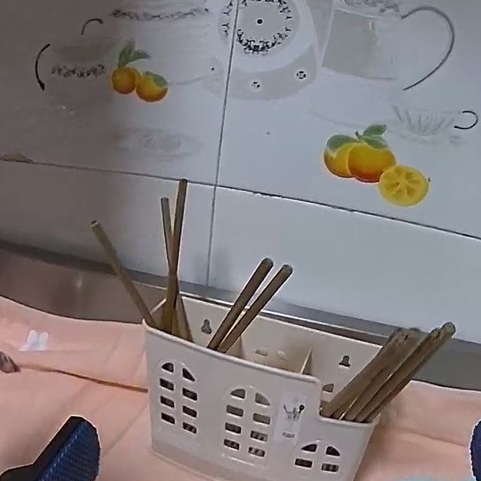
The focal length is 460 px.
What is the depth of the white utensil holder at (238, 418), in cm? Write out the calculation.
Real span ≈ 18.6 cm
Edges: (146, 374), (371, 432)
Span in pixels = √((371 - 146)² + (432 - 374)²) = 232 px
Distance from the camera = focal length · real span / span in pixels = 460 · 18.6 / 232 = 36.9 cm
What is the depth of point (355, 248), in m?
0.44
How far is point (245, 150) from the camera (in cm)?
42.1
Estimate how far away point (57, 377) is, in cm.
46.4
